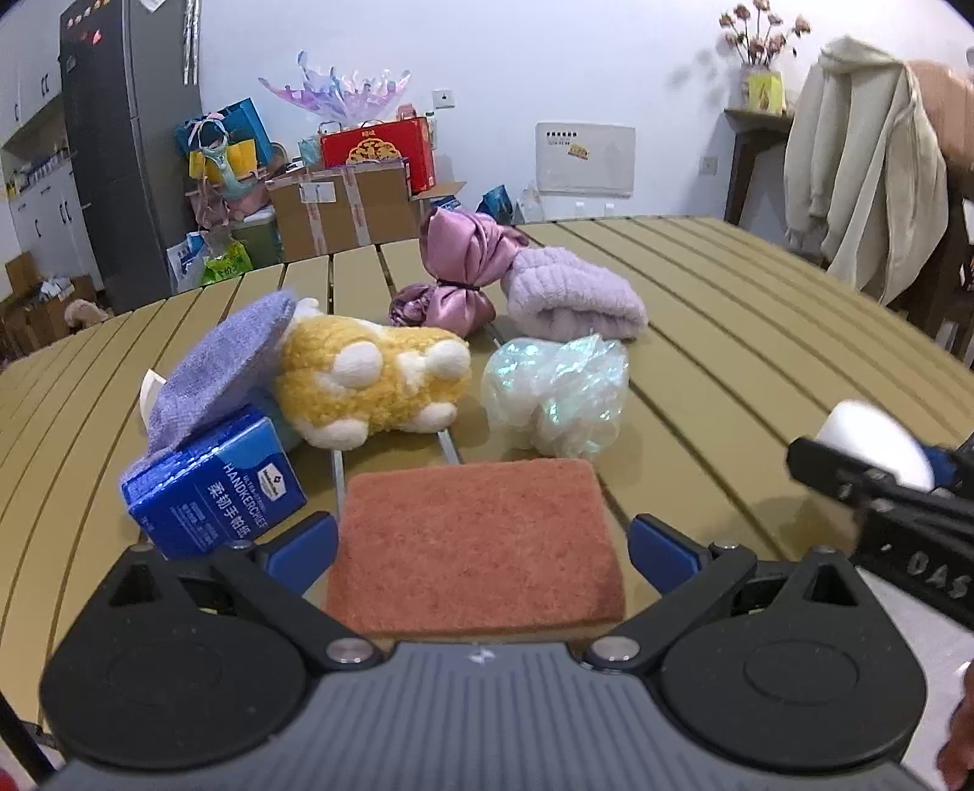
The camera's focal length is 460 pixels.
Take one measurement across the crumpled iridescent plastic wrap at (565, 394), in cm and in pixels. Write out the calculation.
Physical span ≈ 6.7 cm
Opposite edges: (480, 387), (625, 400)
Span in pixels = √((625 - 480)² + (400 - 387)²) = 146 px
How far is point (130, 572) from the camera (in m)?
0.07
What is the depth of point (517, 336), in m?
0.32
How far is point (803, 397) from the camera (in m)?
0.25
